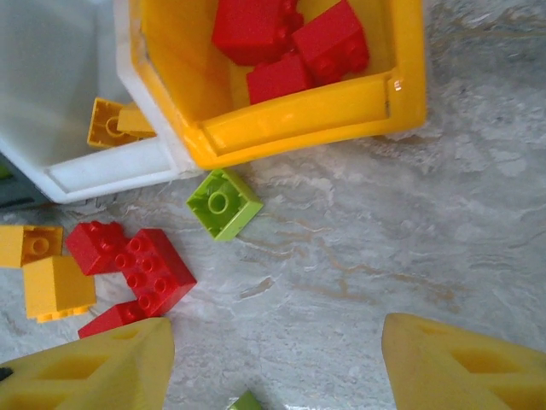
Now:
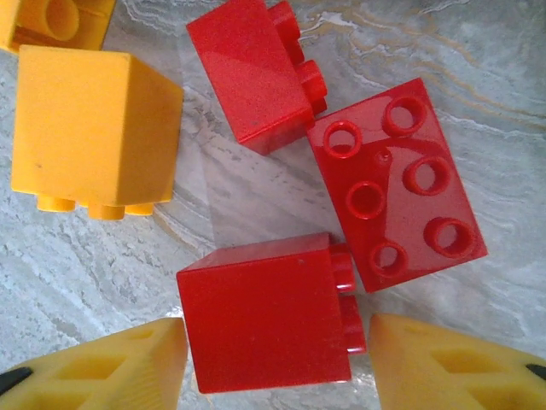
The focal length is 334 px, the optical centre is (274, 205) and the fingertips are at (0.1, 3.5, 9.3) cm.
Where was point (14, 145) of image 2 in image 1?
[26, 301]
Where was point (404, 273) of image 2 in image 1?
[156, 304]
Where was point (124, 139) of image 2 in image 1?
[55, 286]
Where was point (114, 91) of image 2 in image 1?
[50, 270]
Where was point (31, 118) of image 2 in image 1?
[29, 289]
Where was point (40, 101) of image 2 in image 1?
[31, 282]
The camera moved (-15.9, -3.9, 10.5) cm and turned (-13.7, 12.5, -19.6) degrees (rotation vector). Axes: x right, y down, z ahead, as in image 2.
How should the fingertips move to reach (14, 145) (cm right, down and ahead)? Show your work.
Match in image 1: (26, 301)
Lens distortion: too large to triangulate
Depth by eye ≈ 8.7 cm
Right of the camera = (x - centre x) × depth / focal length = (14 - 274) × 8.7 / 334 = -6.8 cm
Down from the camera = (y - centre y) × depth / focal length = (145 - 205) × 8.7 / 334 = -1.6 cm
From the fingertips = (right, down, depth) - fingertips = (-6.8, -1.6, 8.7) - (0.1, 3.5, 9.3) = (-6.9, -5.1, -0.6) cm
Between the fingers? no
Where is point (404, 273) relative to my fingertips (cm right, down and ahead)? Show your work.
Match in image 1: (156, 304)
Lens distortion: small
With the camera's turn undone = (156, 304) rotated by (13.7, -12.5, 19.6) degrees = (56, 167)
Shift in x = 56 - 404 = -348 px
Pixels from centre = 56 - 274 = -218 px
Depth = (focal length × move right - pixels from centre × move ahead) / shift = (334 × (-15.9) - (-218) × 10.5) / (-348) = (-5310.6 - (-2289)) / (-348) = -3021.6 / (-348) = 8.7 cm
Right of the camera = (x - centre x) × depth / focal length = (404 - 274) × 8.7 / 334 = 3.4 cm
Down from the camera = (y - centre y) × depth / focal length = (273 - 205) × 8.7 / 334 = 1.8 cm
From the fingertips = (right, down, depth) - fingertips = (3.4, 1.8, 8.7) - (0.1, 3.5, 9.3) = (3.3, -1.7, -0.6) cm
Between the fingers? maybe
